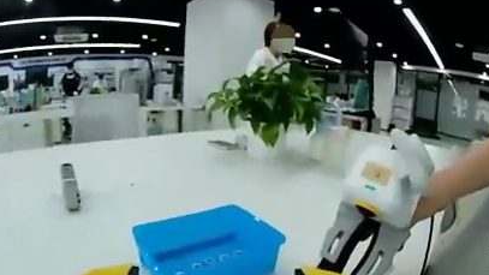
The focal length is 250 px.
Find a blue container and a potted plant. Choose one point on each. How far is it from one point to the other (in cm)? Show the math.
Blue container: pixel (203, 253), depth ~ 34.3 cm
Potted plant: pixel (281, 96), depth ~ 72.3 cm
Offset in the image plane ~ 36.5 cm
Depth offset = 72.3 - 34.3 = 38.0 cm
Straight-line distance = sqrt(offset in the image plane**2 + depth offset**2) = sqrt(36.5**2 + 38.0**2) = 52.7 cm
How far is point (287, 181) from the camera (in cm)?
64.3
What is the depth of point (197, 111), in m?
3.285
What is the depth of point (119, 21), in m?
4.174
